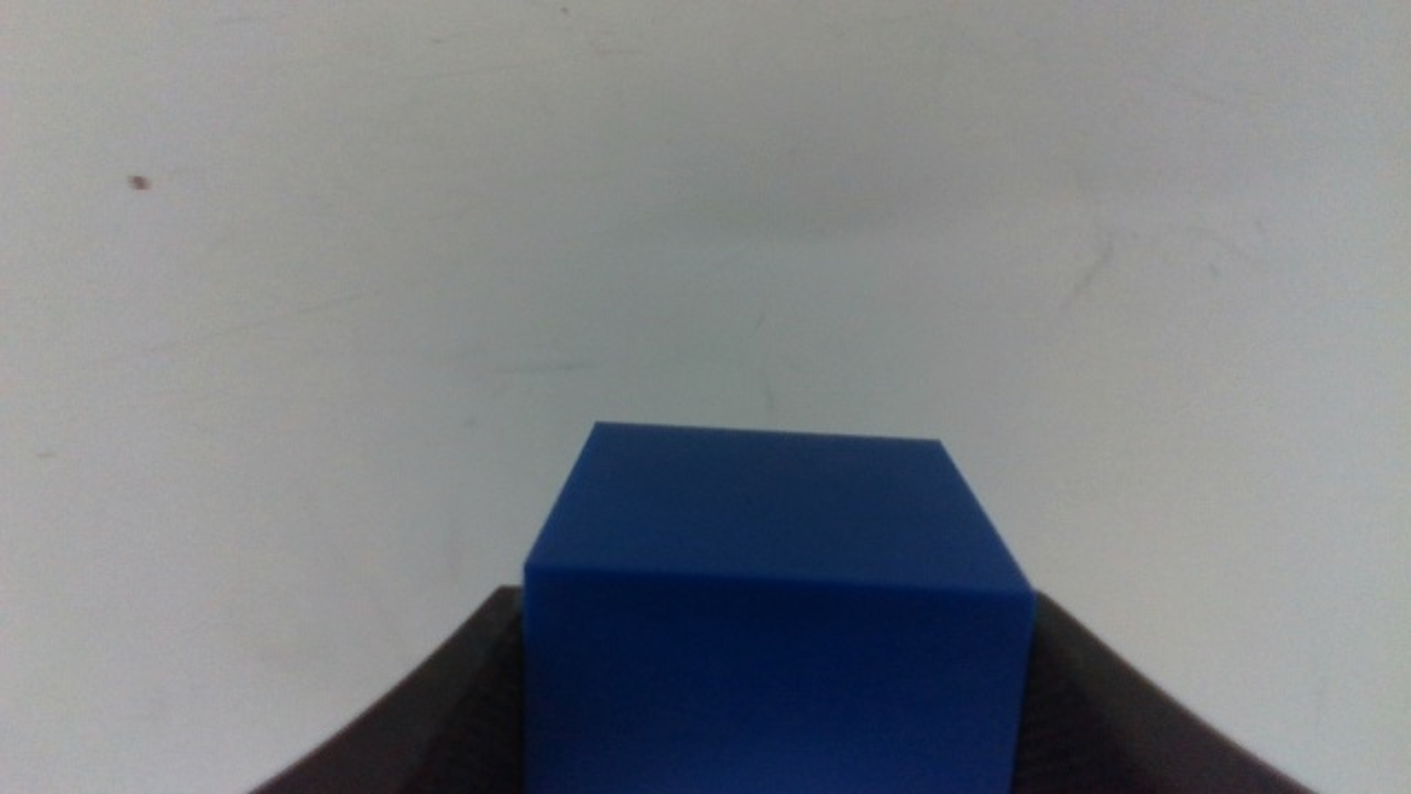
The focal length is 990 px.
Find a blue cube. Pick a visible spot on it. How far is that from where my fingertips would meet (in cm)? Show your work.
Where the fingertips would meet: pixel (752, 671), depth ≈ 11.9 cm
Blue cube: pixel (781, 594), depth ≈ 10.2 cm
Ahead = object depth - fingertip depth = 10.2 - 11.9 = -1.7 cm
Right of the fingertips ≈ 0.2 cm
Down from the fingertips ≈ -1.2 cm
Straight-line distance = √(ahead² + right² + down²) = √((-1.7)² + 0.2² + (-1.2)²) = 2.1 cm
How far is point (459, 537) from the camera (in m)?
0.240
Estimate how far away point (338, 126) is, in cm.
22.5
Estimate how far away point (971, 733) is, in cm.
10.5
